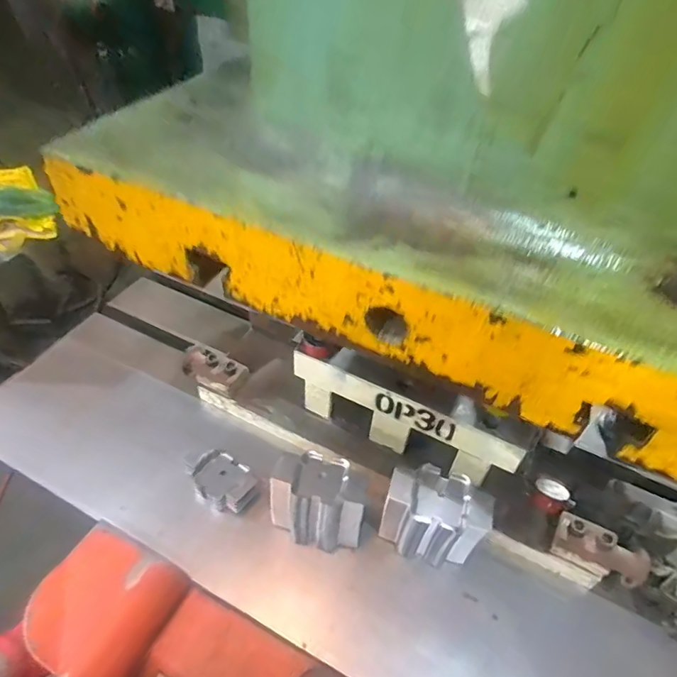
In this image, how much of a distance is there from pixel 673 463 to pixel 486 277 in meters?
0.157

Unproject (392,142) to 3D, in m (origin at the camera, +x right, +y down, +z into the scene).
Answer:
(0.036, -0.131, 0.325)

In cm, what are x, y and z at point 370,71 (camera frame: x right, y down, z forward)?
(2.1, -17.0, 31.0)

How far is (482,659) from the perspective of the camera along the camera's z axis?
1.638 feet

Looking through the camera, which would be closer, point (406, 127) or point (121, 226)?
point (406, 127)

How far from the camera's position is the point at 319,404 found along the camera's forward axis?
63.0cm

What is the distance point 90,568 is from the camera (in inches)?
19.70

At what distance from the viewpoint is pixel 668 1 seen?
227 millimetres

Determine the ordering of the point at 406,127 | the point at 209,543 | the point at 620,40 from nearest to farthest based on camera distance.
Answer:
the point at 620,40 < the point at 406,127 < the point at 209,543

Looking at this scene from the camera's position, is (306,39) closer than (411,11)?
No

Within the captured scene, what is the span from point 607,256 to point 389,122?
0.162 metres

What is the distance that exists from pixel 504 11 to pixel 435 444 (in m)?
0.468

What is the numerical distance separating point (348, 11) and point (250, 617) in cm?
55.1

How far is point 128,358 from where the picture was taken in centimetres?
70.7

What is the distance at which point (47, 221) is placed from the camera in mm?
1634

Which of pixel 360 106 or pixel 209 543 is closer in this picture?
pixel 360 106

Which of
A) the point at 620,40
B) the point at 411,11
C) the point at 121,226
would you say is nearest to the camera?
the point at 620,40

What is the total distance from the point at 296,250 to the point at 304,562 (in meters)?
0.396

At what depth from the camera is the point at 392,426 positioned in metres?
0.602

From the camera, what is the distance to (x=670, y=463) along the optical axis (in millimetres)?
291

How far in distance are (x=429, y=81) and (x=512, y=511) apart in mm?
495

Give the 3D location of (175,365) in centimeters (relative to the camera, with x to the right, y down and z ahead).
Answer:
(-23.7, 4.0, 70.9)

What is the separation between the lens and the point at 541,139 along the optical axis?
0.285 meters
